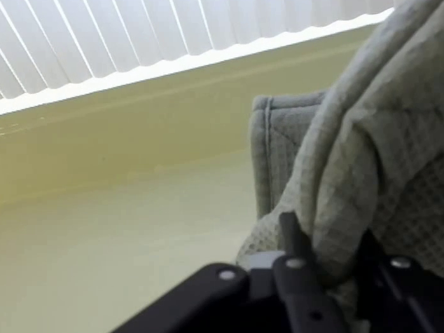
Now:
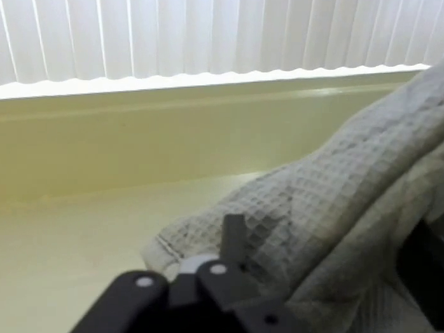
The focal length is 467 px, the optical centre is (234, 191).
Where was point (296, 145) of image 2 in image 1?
hidden
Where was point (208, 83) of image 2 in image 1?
[288, 44]
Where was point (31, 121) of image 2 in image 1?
[133, 105]
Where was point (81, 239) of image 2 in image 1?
[182, 204]
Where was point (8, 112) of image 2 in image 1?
[114, 100]
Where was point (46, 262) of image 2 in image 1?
[152, 226]
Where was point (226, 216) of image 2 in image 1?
moved
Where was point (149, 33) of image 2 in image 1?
[220, 7]
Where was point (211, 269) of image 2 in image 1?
on the gripper
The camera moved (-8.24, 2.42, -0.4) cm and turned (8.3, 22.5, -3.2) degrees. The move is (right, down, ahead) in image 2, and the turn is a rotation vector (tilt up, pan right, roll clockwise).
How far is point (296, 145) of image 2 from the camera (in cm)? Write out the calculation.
In image 1: hidden, so can't triangulate
Depth ≈ 45.0 cm
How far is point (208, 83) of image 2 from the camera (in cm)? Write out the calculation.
In image 1: (288, 44)
Lens distortion: small
Without the rotation = (288, 44) rotated by (-8.3, -22.5, 3.2) degrees = (108, 111)
Shift in x = 108 − 208 = -100 px
Pixels from centre = 108 − 234 = -126 px
Depth = (focal length × move right − pixels from centre × move ahead) ÷ shift = (467 × (-8.24) − (-126) × (-0.4)) ÷ (-100) = (-3848.08 − 50.4) ÷ (-100) = -3898.48 ÷ (-100) = 39.0 cm
